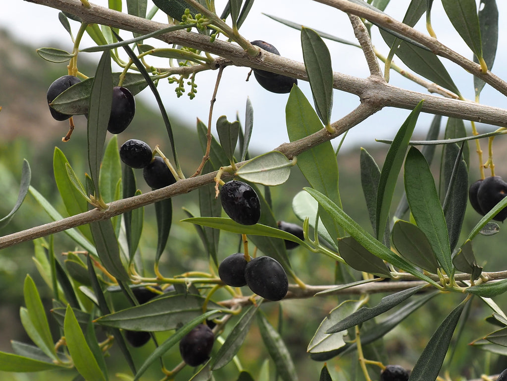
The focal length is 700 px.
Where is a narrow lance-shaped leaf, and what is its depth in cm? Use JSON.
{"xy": [316, 156], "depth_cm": 26.8}
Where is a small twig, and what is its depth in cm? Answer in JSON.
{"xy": [210, 124], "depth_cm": 26.0}
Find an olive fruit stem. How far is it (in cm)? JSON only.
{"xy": [169, 164], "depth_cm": 26.7}
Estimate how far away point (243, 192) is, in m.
0.244
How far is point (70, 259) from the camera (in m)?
0.344
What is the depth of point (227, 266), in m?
0.293
